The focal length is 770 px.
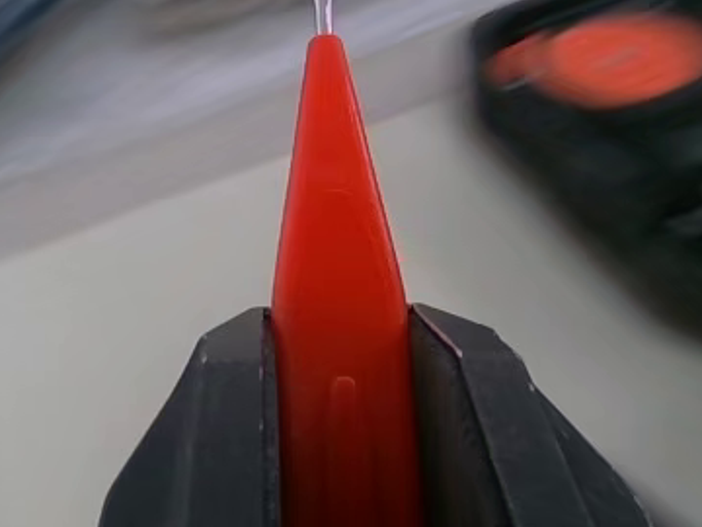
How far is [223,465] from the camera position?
0.063 m

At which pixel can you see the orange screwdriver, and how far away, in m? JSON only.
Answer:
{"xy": [334, 313], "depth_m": 0.089}

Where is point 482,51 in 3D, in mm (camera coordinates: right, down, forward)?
(40, -65, 244)

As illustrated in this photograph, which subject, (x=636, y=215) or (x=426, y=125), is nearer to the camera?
(x=636, y=215)

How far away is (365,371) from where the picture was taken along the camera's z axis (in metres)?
0.085

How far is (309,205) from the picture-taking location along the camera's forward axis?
9.8 cm

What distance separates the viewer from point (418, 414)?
0.277 feet

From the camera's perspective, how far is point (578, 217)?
8.08 inches

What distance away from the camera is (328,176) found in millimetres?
101

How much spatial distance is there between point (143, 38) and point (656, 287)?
24.5cm

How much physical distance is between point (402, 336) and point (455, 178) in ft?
0.514

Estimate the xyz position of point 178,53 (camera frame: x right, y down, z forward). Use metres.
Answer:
(-0.073, -0.089, 0.323)

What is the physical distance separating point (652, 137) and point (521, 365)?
0.506 feet

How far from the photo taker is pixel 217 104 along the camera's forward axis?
29.0 centimetres

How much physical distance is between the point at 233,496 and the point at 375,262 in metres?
0.040

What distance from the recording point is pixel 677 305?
0.182 metres

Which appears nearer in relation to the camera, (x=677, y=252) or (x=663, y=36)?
(x=677, y=252)

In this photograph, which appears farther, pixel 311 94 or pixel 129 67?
pixel 129 67
